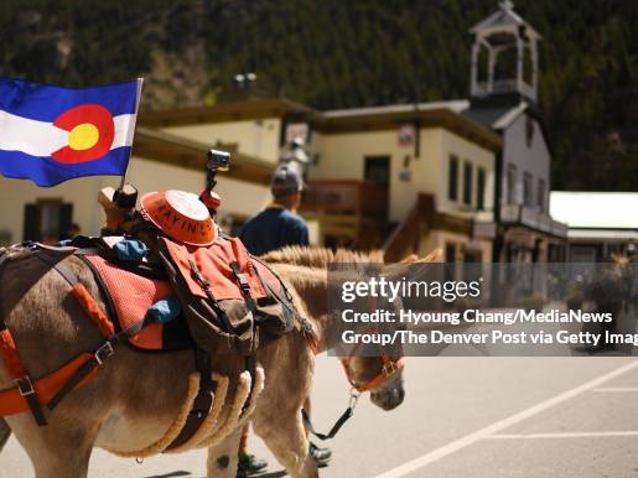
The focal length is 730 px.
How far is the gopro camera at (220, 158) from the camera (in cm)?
441.4
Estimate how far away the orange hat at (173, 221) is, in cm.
376.6
